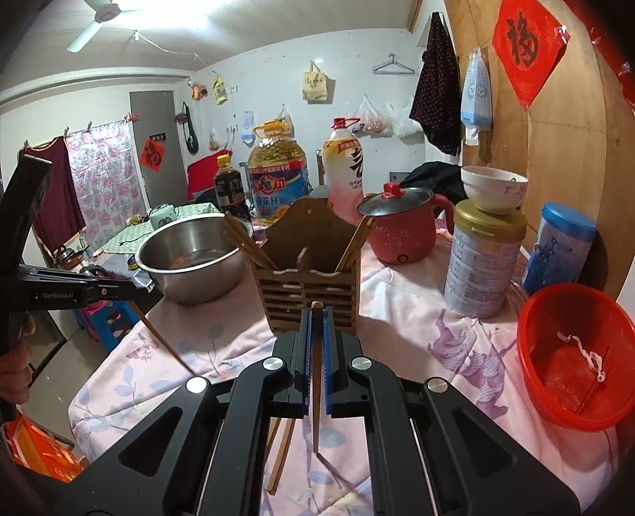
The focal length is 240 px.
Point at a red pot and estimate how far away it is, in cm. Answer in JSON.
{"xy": [404, 230], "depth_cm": 45.1}
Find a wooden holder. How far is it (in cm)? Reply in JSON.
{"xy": [313, 286], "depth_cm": 32.6}
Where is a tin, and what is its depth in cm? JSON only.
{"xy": [482, 261], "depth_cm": 30.5}
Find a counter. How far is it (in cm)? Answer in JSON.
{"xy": [417, 317], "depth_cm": 37.5}
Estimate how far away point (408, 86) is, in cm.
190.6
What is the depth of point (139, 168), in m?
2.067
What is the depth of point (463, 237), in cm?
32.6
